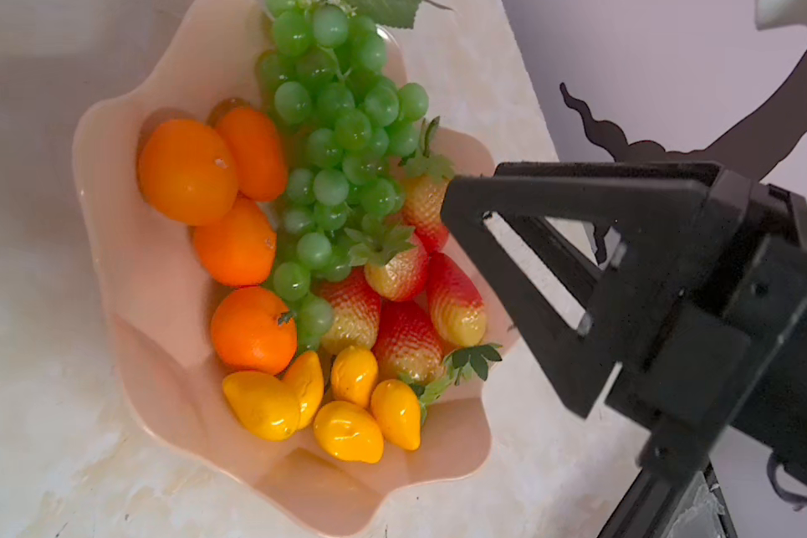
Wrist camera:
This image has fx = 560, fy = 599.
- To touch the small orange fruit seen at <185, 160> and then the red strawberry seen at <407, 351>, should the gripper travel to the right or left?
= right
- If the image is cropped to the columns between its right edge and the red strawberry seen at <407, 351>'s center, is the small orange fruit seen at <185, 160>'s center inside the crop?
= no
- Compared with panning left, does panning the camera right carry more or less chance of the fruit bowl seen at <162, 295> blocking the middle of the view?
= less
